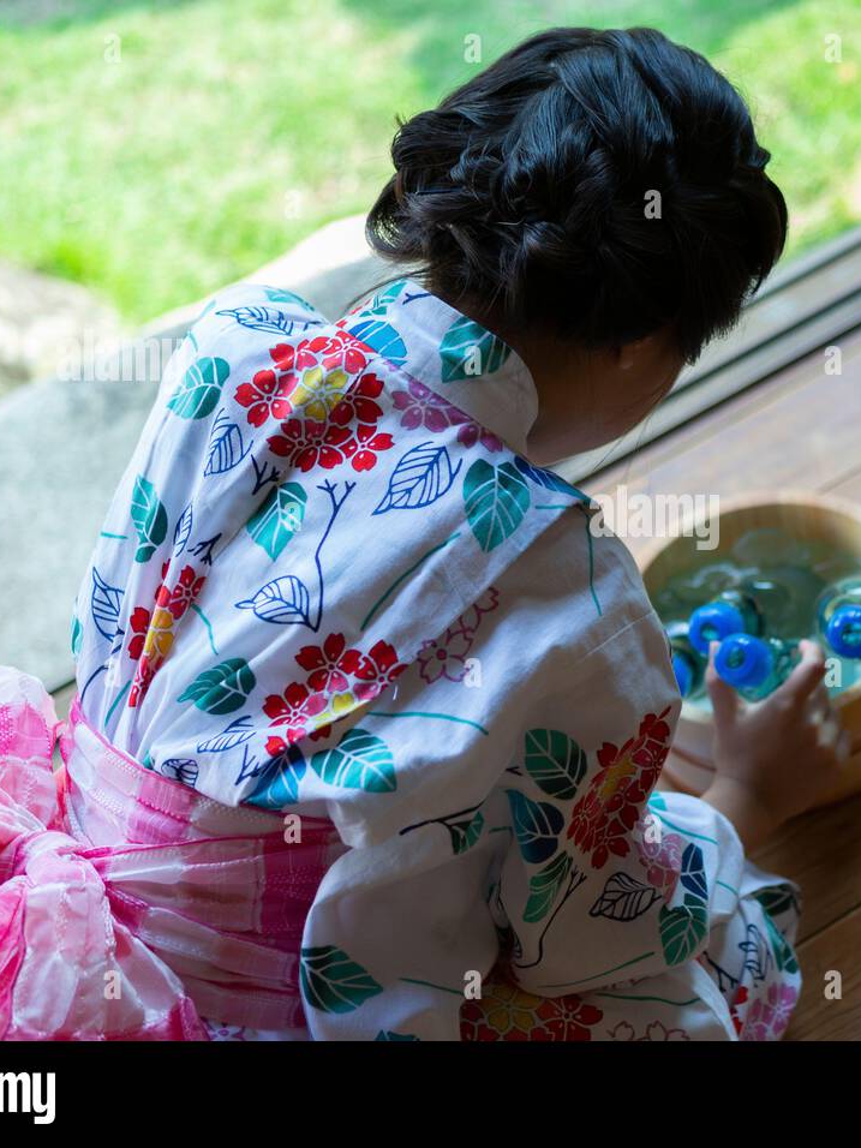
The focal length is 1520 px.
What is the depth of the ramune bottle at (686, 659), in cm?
147.3
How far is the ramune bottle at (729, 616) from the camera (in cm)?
145.9
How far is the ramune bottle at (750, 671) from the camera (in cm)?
141.6
